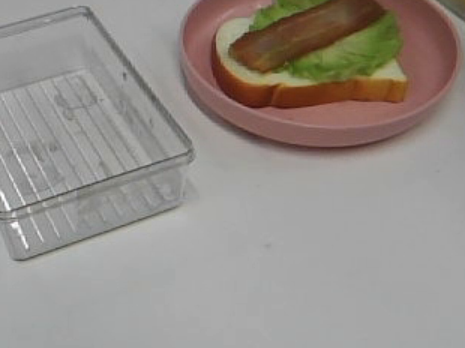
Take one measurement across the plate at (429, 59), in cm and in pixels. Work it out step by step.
Real size ≈ 20.3 cm
Edges: (182, 57), (459, 57)
Size in the image = 459 − 182 = 277 px
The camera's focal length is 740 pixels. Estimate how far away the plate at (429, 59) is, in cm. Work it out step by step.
Distance from the camera = focal length × real size / size in the image = 740 × 20.3 / 277 = 54.2 cm
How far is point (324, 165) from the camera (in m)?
0.52
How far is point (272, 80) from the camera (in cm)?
54.5
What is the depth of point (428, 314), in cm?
43.2
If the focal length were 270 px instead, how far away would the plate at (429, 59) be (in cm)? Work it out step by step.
Distance from the camera = focal length × real size / size in the image = 270 × 20.3 / 277 = 19.8 cm
